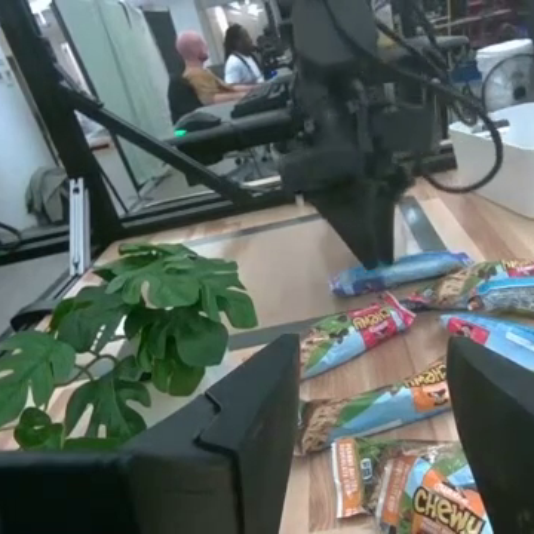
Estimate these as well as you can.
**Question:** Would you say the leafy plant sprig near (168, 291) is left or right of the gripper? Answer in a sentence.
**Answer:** Measured against the claw, the leafy plant sprig near (168, 291) lies left.

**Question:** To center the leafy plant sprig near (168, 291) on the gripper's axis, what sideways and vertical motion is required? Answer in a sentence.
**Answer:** In the end effector's frame, pointing the fingers straight at the leafy plant sprig near (168, 291) calls for a shift of 0.094 m left and 0.041 m down.

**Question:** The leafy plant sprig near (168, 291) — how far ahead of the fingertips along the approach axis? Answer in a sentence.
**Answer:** Ignoring sideways offset, the leafy plant sprig near (168, 291) is ahead of the fingertips along the approach axis by 0.131 m.

